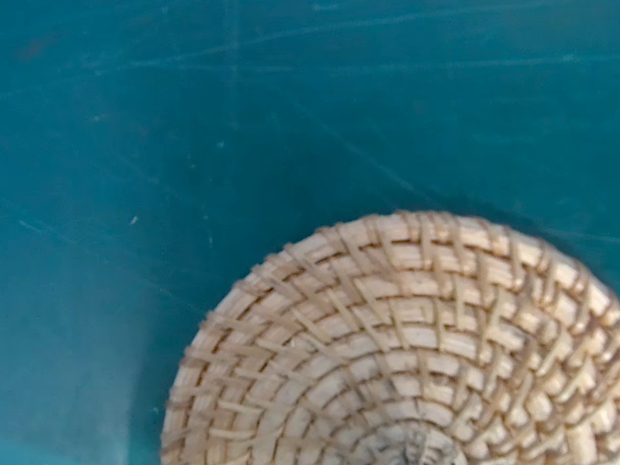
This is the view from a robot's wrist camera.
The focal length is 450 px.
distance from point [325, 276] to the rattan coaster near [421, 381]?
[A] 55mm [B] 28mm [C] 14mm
[B]

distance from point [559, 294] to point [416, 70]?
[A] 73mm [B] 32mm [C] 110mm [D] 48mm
[D]

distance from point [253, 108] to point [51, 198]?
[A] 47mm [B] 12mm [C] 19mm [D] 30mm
[A]

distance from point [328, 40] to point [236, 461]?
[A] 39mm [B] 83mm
[B]

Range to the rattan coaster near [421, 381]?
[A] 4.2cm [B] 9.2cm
[B]

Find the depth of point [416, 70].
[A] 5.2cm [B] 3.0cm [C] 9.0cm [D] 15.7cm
[C]

